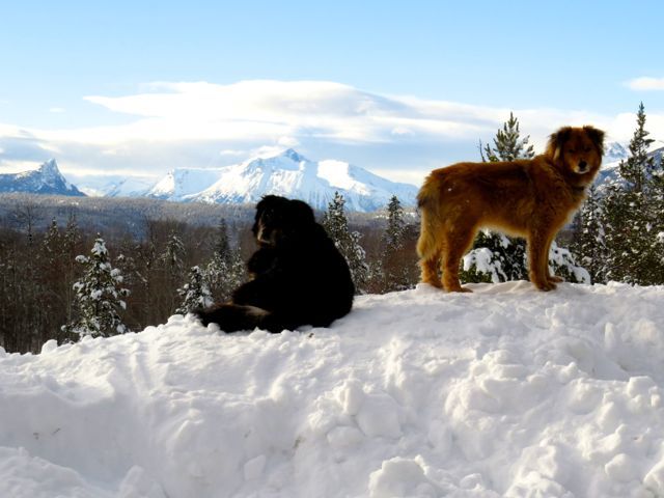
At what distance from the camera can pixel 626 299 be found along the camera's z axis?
6.52 metres

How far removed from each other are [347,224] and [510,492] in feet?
113

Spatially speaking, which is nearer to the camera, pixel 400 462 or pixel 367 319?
pixel 400 462

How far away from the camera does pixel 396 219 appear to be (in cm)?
5259

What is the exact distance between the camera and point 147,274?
45.8 meters

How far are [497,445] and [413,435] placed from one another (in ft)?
2.02

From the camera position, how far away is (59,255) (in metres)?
40.1

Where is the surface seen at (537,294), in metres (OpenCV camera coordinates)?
(2.61, 0.57, 6.96)

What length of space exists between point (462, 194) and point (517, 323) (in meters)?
2.21

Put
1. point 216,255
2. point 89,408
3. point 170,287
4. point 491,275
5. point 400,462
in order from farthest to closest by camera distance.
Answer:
1. point 216,255
2. point 170,287
3. point 491,275
4. point 89,408
5. point 400,462

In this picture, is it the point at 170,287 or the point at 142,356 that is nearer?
the point at 142,356

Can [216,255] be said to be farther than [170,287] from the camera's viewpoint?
Yes

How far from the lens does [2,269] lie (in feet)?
135

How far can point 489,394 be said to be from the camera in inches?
173

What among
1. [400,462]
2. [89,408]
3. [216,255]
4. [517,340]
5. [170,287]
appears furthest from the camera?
[216,255]

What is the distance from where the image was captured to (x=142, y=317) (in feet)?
143

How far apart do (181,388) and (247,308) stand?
5.29 ft

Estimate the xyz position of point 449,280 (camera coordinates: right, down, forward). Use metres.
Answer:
(1.62, 0.44, 7.57)

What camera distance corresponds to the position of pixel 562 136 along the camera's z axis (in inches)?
293

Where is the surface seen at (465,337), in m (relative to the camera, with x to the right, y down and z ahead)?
(1.34, 0.89, 5.52)

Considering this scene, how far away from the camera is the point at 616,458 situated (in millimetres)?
3650

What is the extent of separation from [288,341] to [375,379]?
1143mm

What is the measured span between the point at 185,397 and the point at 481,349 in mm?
2737
